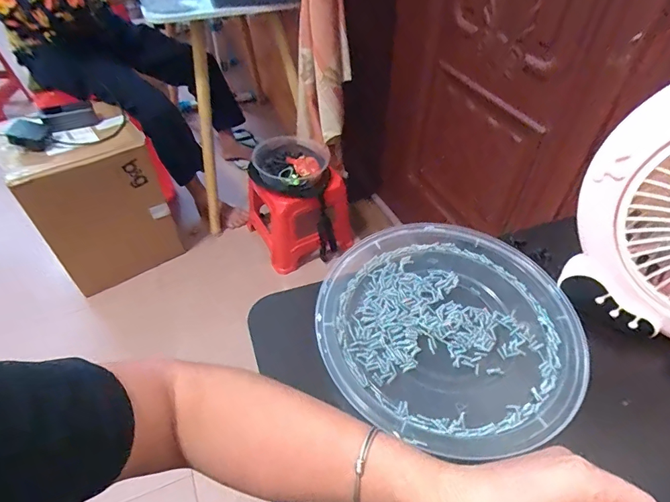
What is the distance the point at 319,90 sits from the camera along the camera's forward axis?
4.207 feet

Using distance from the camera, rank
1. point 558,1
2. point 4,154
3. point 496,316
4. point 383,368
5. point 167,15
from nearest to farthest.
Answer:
point 383,368 → point 496,316 → point 558,1 → point 167,15 → point 4,154

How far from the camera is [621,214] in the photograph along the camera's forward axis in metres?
0.357

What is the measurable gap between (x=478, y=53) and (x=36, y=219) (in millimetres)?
1579

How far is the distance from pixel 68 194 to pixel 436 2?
4.609 ft

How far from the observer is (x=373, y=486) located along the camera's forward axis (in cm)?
25.5

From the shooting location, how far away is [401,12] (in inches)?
58.90

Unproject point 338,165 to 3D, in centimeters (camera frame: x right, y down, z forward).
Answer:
(1.3, -31.2, 151.8)

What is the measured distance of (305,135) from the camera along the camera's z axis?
1.385 m

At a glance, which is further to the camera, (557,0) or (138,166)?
(138,166)

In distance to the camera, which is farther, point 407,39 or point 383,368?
point 407,39

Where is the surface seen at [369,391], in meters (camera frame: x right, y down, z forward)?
(0.029, 0.118, 0.349)

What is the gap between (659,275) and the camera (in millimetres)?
359

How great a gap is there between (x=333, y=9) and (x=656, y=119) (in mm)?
1238

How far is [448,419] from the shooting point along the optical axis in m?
0.331

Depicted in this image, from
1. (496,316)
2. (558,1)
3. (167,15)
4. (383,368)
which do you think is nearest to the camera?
(383,368)

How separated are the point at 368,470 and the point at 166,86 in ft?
6.908

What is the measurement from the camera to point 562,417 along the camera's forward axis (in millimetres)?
325

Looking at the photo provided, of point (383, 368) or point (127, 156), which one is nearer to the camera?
point (383, 368)

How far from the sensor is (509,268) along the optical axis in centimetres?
43.6

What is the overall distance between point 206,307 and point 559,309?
1.367 meters

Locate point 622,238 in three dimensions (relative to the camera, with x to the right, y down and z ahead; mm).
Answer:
(253, -11, 366)

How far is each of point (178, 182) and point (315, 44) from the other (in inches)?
29.14
